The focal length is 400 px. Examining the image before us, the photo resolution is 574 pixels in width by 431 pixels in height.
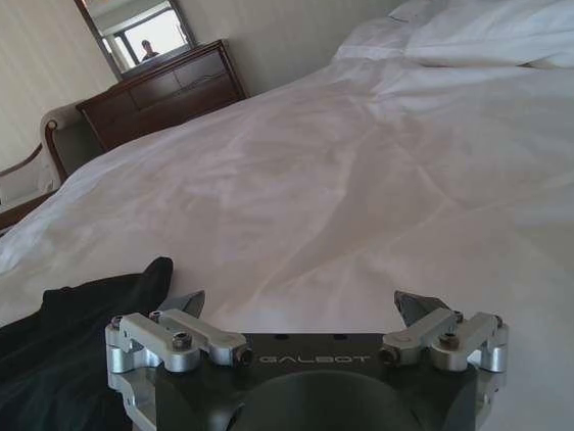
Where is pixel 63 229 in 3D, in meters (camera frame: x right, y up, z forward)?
(-0.417, -0.026, 0.737)

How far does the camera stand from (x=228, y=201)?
0.546 metres

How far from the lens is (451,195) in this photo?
36.5cm

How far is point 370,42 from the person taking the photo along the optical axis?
118.0cm

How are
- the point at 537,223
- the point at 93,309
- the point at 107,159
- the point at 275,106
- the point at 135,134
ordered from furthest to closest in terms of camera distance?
the point at 135,134 > the point at 107,159 > the point at 275,106 > the point at 93,309 > the point at 537,223

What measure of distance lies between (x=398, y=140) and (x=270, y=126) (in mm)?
319

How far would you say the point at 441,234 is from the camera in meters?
0.291

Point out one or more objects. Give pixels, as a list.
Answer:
- dark cloth [51, 358]

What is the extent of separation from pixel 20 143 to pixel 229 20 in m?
2.025

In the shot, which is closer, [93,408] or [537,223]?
[93,408]

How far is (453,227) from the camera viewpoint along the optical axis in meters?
0.293

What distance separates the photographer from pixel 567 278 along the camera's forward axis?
213 millimetres

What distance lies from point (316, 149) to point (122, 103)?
2.625 meters

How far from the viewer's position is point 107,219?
686mm

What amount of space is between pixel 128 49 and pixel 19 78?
3.002 feet

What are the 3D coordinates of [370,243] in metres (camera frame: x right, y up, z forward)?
(0.070, -0.024, 0.337)

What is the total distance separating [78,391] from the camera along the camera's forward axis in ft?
0.827

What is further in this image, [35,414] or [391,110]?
[391,110]
